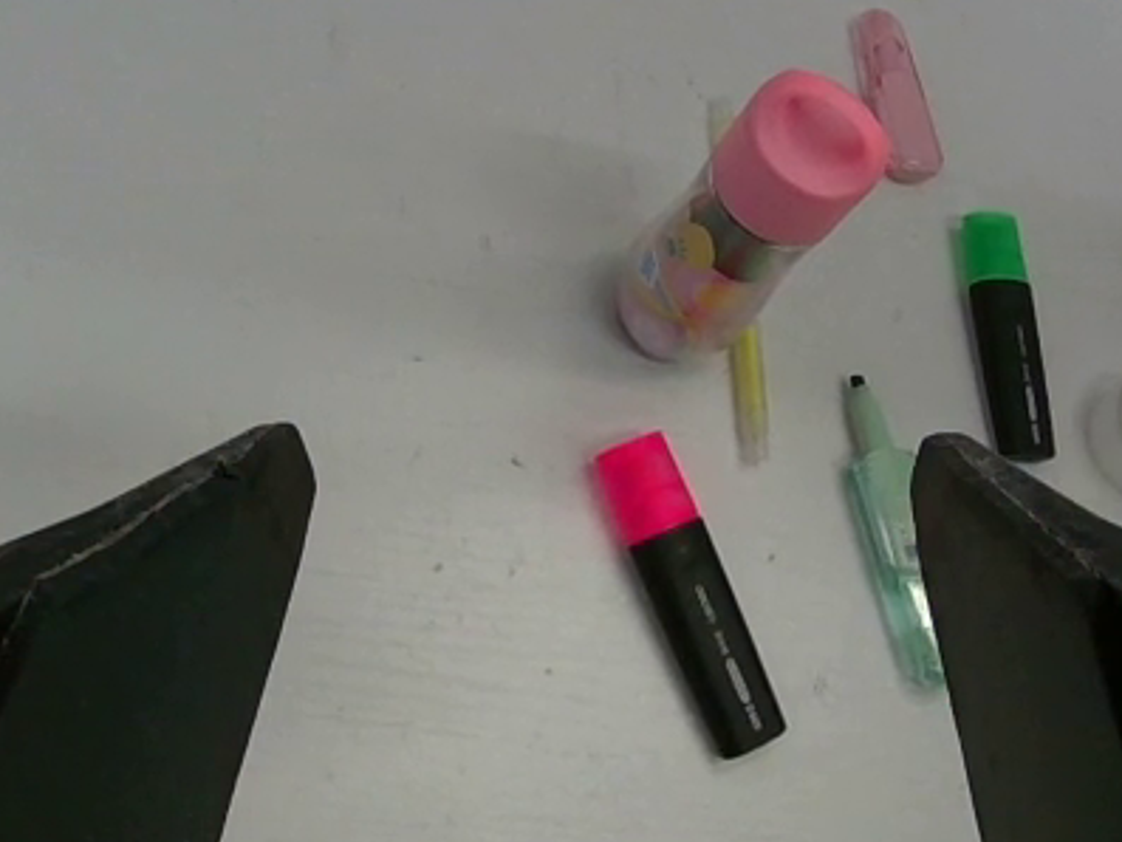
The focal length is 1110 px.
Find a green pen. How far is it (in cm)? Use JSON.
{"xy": [877, 476], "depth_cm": 39.9}
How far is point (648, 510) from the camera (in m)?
0.360
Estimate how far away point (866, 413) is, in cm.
41.3
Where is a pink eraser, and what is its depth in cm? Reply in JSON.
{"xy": [883, 52], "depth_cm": 48.7}
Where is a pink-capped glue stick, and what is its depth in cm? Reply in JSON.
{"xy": [801, 151], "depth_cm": 29.7}
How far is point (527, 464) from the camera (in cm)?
36.7
